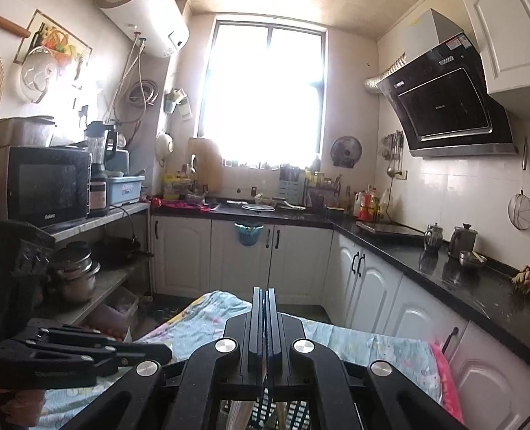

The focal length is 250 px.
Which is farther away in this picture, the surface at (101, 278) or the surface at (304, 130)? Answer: The surface at (304, 130) lies farther out.
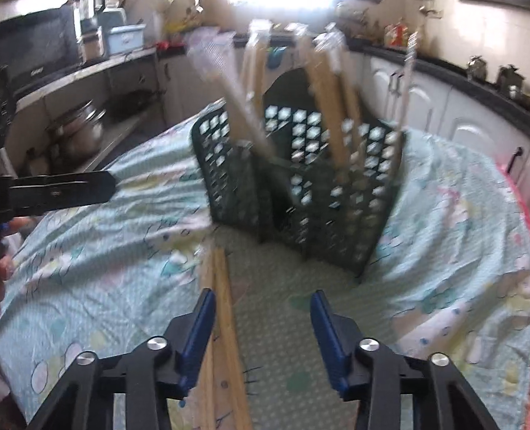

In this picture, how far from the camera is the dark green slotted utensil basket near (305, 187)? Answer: It's roughly 0.19 m from the lens.
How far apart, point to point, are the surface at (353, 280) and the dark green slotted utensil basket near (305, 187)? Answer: About 0.10 m, straight-line.
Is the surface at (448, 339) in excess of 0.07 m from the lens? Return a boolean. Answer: True
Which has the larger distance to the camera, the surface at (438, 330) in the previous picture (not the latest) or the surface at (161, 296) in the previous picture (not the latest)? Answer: The more distant is the surface at (161, 296) in the previous picture (not the latest).
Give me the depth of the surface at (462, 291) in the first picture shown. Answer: Maybe 0.56 m.
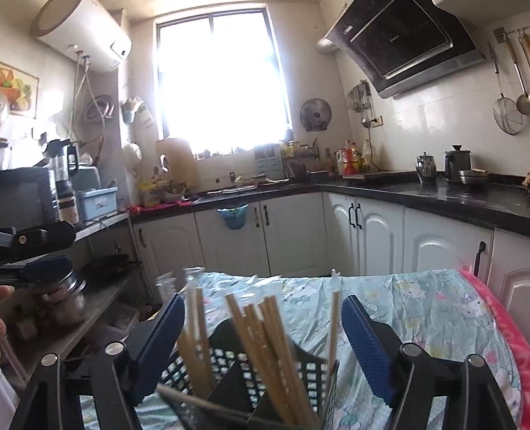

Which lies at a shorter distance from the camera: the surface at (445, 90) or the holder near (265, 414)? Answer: It looks like the holder near (265, 414) is nearer.
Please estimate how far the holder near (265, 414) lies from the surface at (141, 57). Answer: They're about 2.58 m apart.
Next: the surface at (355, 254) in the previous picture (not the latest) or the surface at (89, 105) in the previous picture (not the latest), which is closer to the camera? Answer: Going with the surface at (355, 254) in the previous picture (not the latest).
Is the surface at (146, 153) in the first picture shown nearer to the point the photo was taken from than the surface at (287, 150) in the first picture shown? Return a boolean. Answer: True
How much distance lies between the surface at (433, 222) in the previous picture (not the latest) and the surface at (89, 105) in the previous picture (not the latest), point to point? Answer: It comes to 1.08 m.
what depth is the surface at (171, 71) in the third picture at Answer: 1.94 m.
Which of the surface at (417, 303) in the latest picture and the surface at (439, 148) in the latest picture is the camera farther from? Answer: the surface at (439, 148) in the latest picture
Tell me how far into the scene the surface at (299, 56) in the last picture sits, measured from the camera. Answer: That's 1.99 m.
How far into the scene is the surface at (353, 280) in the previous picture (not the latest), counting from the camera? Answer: 0.21 m from the camera.
